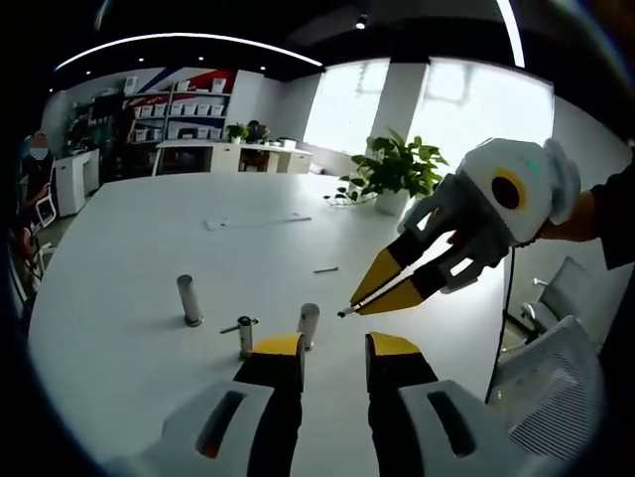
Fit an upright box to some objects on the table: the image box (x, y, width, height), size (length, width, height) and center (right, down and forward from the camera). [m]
- metal cylinder: [177, 274, 26, 53]; [0.022, 0.016, 0.064]; [-0.150, 0.075, 0.203] m

